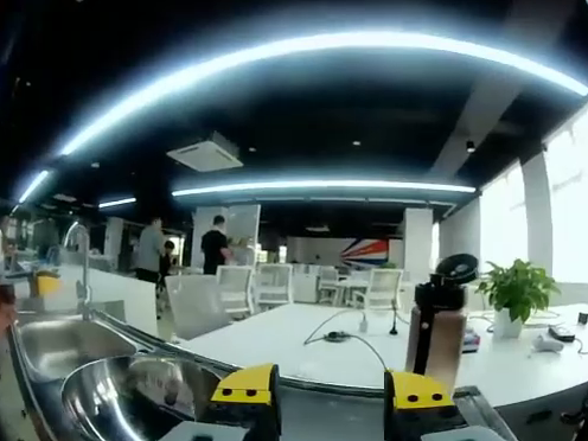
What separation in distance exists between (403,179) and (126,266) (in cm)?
610.1

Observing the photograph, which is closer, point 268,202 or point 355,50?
point 355,50

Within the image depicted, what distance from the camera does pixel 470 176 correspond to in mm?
3868

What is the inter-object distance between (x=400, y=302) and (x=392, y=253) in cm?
205.4

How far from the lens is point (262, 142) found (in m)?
3.682

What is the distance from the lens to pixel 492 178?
3522 mm

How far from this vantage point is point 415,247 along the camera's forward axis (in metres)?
4.747

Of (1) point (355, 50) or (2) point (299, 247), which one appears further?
(2) point (299, 247)

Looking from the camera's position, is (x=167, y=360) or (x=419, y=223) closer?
(x=167, y=360)

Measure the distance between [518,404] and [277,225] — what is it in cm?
515.4

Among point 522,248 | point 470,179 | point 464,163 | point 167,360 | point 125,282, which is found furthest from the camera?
point 470,179

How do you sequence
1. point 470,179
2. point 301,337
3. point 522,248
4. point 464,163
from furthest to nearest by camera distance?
point 470,179 → point 464,163 → point 522,248 → point 301,337

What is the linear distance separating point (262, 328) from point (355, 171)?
388.1 centimetres

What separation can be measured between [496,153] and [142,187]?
6883mm

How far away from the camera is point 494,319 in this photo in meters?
0.702

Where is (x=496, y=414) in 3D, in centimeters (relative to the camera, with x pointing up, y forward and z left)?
(-27.0, 18.2, -27.1)

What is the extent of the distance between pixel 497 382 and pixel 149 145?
455.6 cm

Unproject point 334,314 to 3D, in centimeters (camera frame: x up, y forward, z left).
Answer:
(-50.3, 126.3, -21.0)

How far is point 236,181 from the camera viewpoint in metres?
4.746

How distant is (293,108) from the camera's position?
2881mm

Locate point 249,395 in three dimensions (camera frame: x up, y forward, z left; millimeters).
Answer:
(-61, 73, 19)

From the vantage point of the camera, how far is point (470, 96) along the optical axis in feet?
6.563

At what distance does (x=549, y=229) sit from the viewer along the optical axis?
1.881 meters
